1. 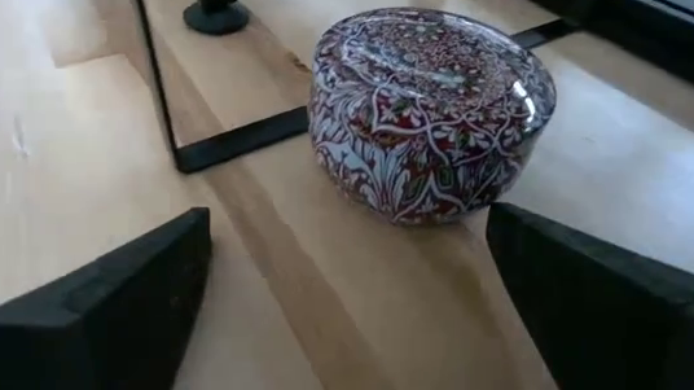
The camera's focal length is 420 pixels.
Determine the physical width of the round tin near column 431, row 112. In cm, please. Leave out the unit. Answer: 5.8
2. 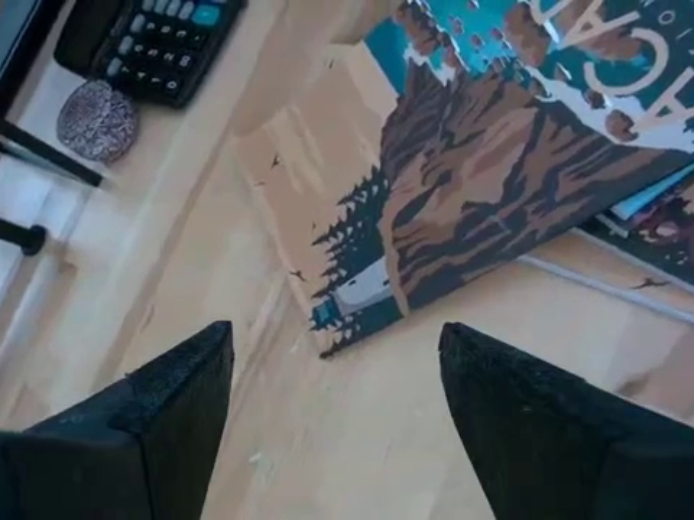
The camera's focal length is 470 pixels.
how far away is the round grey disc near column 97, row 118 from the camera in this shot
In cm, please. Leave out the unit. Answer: 36.5
